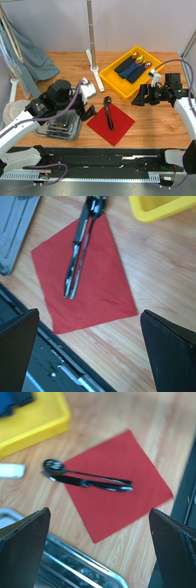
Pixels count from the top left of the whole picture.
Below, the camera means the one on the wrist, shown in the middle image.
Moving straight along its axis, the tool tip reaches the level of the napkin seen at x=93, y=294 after 12.7 cm.
